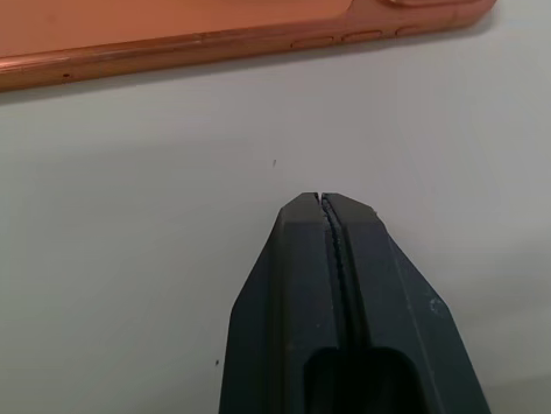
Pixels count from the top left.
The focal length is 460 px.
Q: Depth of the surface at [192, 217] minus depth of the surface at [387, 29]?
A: about -2.2 centimetres
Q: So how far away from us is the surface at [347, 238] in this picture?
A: about 7.4 centimetres
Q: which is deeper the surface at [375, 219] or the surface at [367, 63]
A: the surface at [367, 63]
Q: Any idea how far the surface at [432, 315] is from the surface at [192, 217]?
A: about 5.4 centimetres
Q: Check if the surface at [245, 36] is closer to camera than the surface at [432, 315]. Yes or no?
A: no
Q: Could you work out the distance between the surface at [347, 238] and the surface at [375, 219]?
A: about 0.8 centimetres
